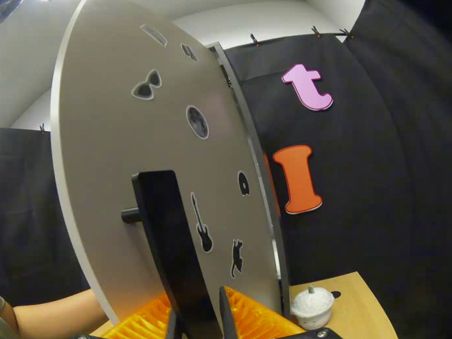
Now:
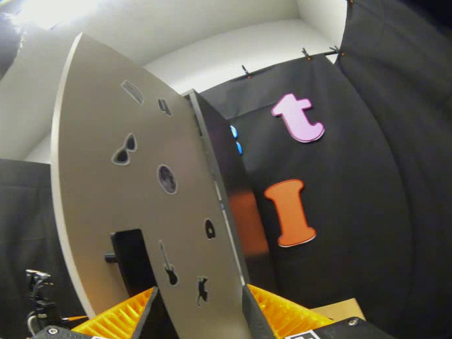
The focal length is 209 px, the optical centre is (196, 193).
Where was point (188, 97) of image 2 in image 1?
[213, 49]
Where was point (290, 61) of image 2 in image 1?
[300, 36]
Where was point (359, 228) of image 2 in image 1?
[363, 200]
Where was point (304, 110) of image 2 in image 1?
[314, 81]
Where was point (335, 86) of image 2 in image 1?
[345, 63]
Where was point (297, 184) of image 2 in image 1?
[306, 150]
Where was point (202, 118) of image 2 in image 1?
[230, 68]
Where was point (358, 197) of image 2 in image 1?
[363, 169]
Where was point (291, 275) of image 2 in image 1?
[296, 244]
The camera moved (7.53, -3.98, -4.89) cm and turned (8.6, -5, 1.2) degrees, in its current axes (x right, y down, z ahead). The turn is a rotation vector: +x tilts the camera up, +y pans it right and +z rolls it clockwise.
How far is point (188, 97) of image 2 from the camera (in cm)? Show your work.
Same point in image 1: (213, 49)
Lens distortion: too large to triangulate
Depth ~ 41.2 cm
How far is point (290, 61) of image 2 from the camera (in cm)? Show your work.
Same point in image 1: (300, 36)
Lens distortion: too large to triangulate
Depth ~ 67.0 cm
